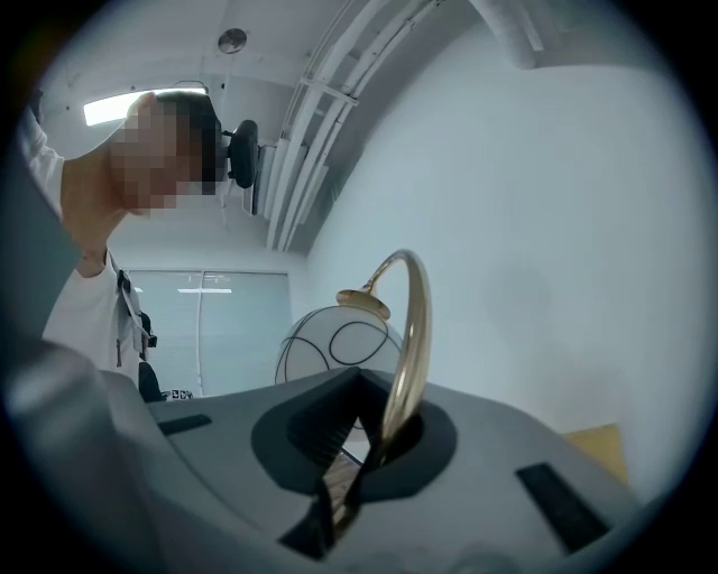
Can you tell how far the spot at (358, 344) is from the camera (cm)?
About 11.6 cm.

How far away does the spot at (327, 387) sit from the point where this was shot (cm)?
About 7.2 cm.

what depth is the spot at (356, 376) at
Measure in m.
About 0.091 m.

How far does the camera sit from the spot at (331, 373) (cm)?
About 8.6 cm.

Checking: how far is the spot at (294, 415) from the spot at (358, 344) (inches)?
About 2.6 in.

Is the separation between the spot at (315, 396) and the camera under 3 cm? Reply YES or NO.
NO.

